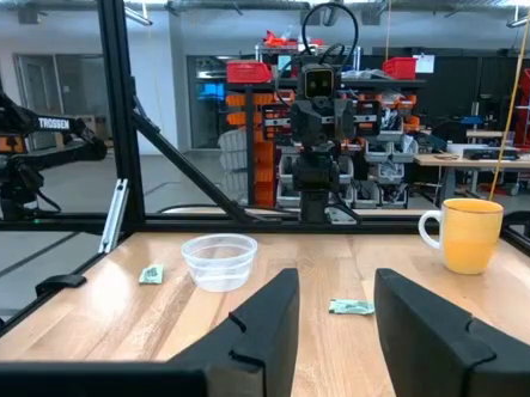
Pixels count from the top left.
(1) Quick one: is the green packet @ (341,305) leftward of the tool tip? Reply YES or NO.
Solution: NO
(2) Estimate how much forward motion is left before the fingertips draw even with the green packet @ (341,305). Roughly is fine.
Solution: Approx. 13 in.
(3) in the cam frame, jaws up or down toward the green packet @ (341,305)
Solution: It's down.
